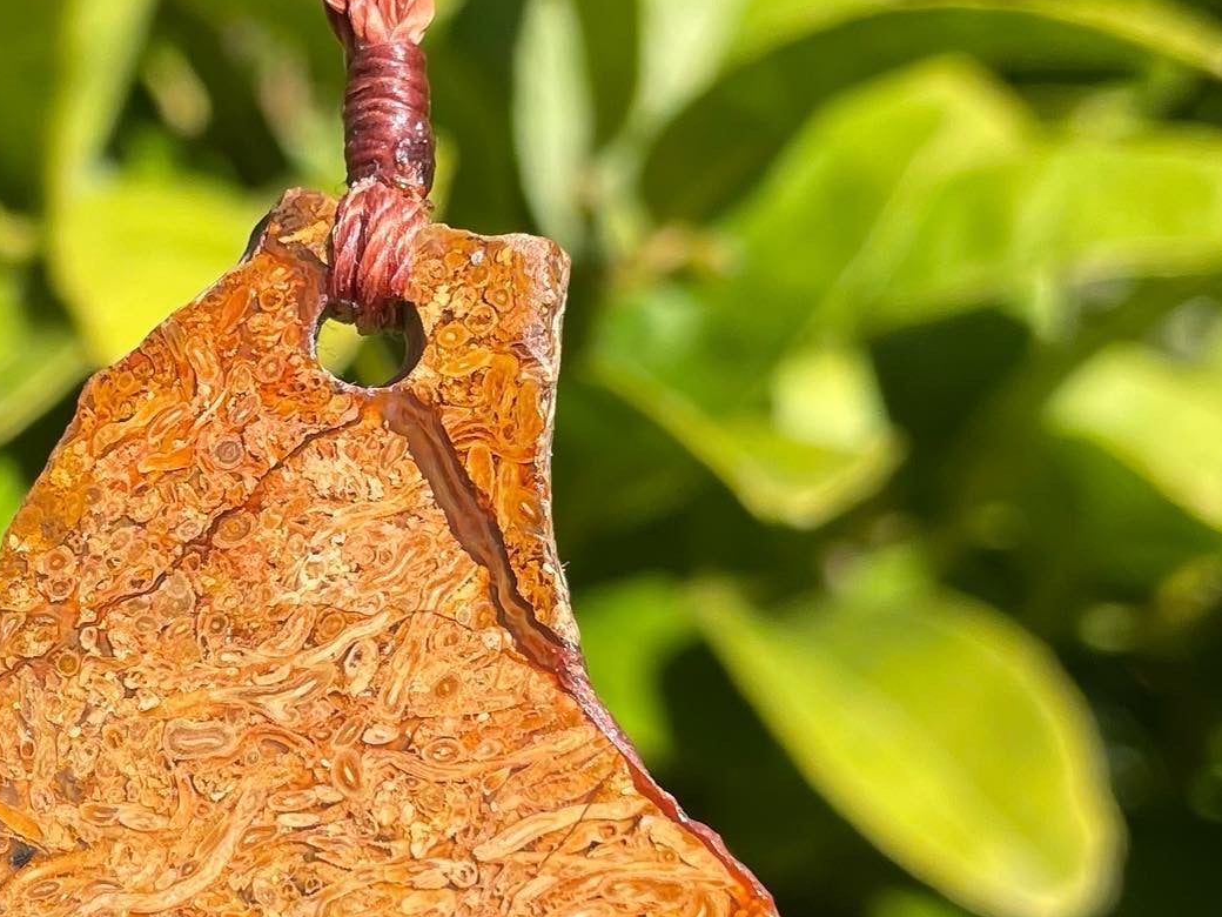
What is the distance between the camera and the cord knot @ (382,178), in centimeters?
13.6
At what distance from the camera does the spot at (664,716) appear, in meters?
0.197
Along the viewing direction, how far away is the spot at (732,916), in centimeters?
13.0
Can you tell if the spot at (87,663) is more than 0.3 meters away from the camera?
no
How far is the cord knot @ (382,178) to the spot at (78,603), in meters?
0.024
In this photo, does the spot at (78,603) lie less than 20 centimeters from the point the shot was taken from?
yes
